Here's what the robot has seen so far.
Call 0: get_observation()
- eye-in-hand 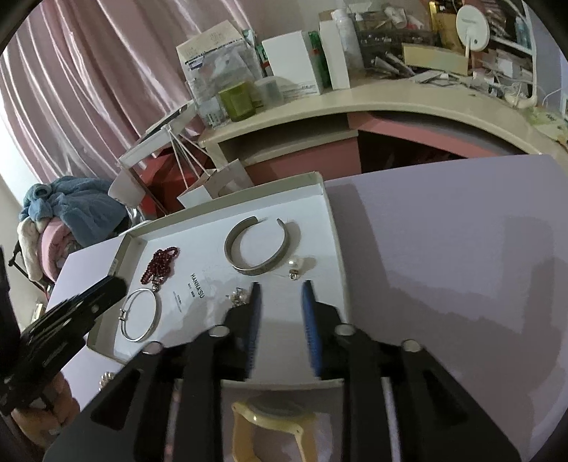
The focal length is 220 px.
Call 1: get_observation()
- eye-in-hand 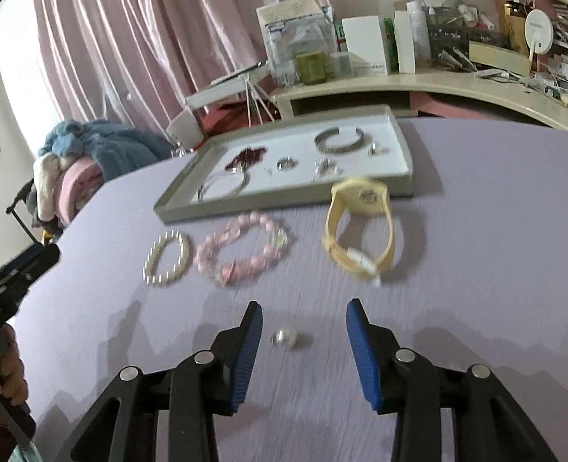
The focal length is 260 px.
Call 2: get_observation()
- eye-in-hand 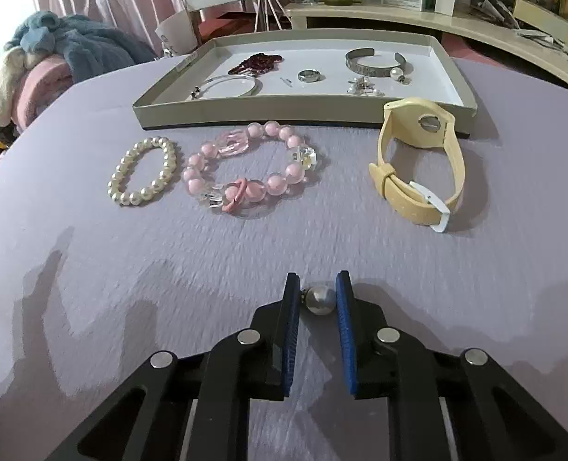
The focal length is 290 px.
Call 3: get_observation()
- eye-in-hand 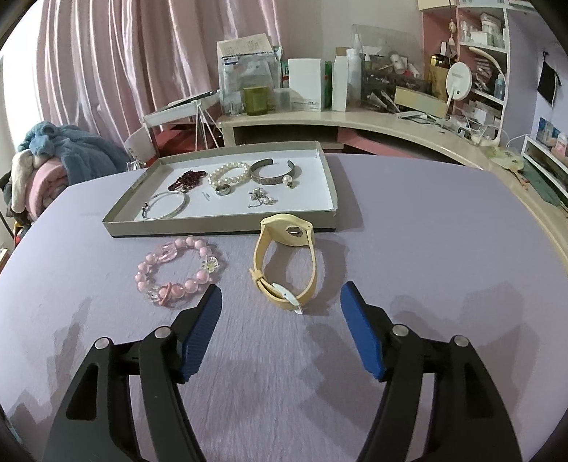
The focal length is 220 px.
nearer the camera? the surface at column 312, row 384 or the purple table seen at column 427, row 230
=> the surface at column 312, row 384
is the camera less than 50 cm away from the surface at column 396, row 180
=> yes
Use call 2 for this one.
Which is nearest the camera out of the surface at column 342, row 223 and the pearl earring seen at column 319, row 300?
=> the pearl earring seen at column 319, row 300
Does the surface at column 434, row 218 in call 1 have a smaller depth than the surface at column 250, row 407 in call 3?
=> no
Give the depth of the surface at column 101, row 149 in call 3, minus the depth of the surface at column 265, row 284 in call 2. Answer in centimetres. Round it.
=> 70 cm
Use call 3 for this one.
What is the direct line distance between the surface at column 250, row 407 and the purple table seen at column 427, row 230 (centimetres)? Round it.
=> 24 cm
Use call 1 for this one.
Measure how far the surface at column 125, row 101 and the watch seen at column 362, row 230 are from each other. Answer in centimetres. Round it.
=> 142 cm
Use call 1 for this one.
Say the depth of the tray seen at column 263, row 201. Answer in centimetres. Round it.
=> 25 cm
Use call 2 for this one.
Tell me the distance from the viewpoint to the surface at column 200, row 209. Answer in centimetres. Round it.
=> 17 cm
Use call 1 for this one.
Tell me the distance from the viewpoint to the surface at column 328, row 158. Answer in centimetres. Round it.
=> 30 cm
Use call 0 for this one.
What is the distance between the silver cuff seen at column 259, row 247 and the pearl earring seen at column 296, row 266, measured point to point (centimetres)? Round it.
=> 5 cm
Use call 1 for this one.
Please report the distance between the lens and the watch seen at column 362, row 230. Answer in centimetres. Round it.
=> 21 cm
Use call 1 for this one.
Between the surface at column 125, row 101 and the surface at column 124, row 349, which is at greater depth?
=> the surface at column 125, row 101
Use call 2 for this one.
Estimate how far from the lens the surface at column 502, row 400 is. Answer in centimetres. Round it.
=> 5 cm
